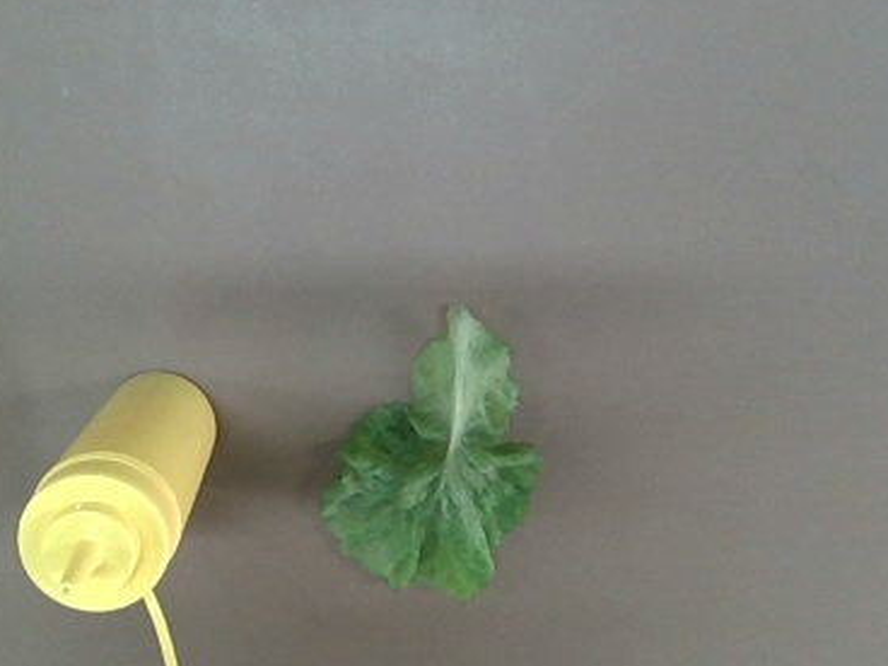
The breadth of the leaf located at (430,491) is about eleven centimetres.
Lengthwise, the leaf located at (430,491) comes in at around fifteen centimetres.
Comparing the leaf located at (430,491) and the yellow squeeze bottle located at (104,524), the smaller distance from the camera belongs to the yellow squeeze bottle.
